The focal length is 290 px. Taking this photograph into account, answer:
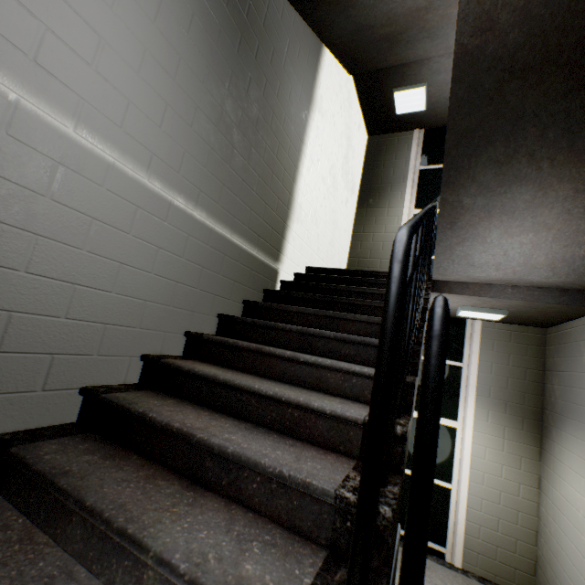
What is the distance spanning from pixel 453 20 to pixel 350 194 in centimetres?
252

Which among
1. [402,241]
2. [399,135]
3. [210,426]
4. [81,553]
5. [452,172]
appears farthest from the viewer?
[399,135]

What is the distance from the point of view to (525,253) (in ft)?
8.50

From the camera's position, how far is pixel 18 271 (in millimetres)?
1207

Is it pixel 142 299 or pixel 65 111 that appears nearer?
pixel 65 111

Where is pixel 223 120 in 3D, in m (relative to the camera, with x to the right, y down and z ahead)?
(-0.52, -1.29, 2.20)

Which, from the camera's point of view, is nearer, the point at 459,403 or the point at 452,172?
the point at 452,172

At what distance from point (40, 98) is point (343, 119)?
4.28 meters

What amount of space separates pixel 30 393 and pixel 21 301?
41 cm

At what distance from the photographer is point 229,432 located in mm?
1213

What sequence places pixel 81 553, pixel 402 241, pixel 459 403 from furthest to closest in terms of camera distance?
pixel 459 403, pixel 81 553, pixel 402 241

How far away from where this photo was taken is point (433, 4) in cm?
296

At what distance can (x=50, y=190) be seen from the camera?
128 cm

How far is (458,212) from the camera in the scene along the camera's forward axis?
2.54m

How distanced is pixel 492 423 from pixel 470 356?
935 mm

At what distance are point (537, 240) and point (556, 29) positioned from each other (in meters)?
1.47

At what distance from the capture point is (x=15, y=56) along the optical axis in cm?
113

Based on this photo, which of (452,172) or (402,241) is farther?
(452,172)

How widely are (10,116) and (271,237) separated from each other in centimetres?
204

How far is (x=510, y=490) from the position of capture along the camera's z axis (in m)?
3.89

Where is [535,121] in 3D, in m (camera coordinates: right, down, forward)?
(1.59, -1.12, 1.91)

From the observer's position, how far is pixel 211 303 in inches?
89.7

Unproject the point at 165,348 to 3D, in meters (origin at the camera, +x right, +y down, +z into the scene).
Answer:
(-0.83, 0.37, 1.92)
